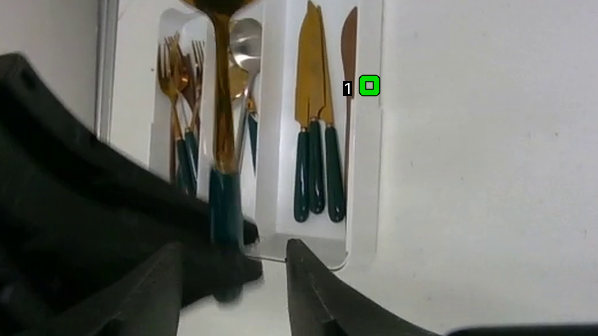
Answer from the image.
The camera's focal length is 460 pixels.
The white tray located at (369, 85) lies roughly 25.8 centimeters from the fingertips.
